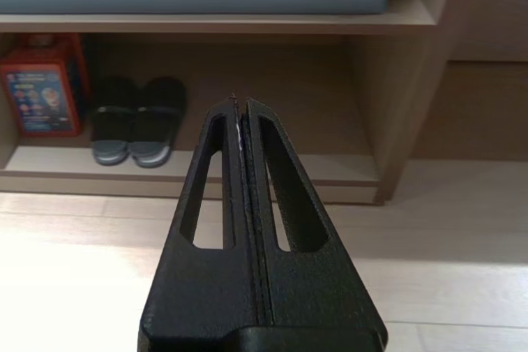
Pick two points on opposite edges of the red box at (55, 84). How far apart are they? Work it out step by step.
Physical span ≈ 17.9 cm
Edges: (4, 86), (87, 84)
Span in the image = √((87 − 4)² + (86 − 84)²) = 83 px
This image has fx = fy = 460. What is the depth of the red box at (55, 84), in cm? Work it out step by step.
Depth = focal length × physical span ÷ span in the image = 460 × 17.9 ÷ 83 = 99.2 cm
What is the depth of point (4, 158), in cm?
96.6
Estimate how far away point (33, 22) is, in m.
0.724
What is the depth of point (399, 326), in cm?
77.1
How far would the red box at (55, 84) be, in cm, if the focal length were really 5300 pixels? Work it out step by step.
Depth = focal length × physical span ÷ span in the image = 5300 × 17.9 ÷ 83 = 1143.0 cm
